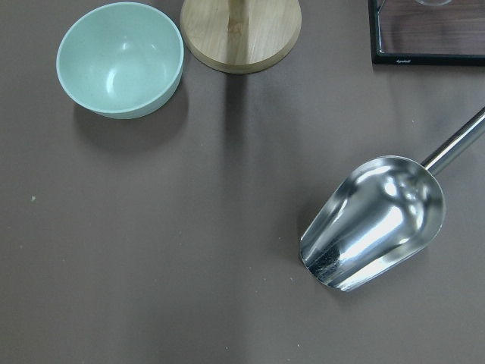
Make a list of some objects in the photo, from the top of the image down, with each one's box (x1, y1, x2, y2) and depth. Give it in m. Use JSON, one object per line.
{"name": "dark brown tray", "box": [368, 0, 485, 65], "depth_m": 0.422}
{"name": "wooden paper towel holder", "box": [180, 0, 302, 74], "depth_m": 0.423}
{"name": "light green bowl", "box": [56, 2, 183, 119], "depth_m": 0.419}
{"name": "metal scoop", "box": [300, 108, 485, 291], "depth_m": 0.356}

